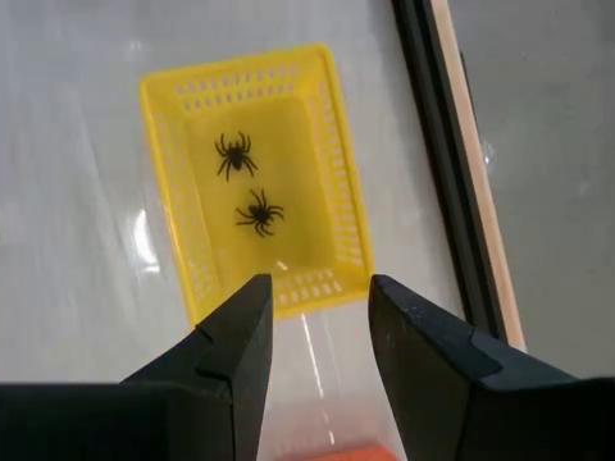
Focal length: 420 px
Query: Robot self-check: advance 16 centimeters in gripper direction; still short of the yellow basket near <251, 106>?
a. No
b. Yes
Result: b
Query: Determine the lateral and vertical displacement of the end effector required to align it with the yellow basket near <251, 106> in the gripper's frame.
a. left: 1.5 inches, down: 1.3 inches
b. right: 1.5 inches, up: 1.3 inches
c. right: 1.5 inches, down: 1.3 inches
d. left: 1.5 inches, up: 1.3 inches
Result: d
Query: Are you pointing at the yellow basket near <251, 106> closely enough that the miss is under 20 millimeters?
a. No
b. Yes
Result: a
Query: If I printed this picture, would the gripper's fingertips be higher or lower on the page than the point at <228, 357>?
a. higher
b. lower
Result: a
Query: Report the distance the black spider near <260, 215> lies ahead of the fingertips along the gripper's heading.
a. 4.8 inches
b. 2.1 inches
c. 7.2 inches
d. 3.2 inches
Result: c
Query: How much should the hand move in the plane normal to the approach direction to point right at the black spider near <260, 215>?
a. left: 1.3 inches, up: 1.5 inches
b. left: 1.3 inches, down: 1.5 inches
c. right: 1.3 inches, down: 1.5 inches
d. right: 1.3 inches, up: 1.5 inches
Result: b
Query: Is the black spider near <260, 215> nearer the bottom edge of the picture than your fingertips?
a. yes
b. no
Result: b
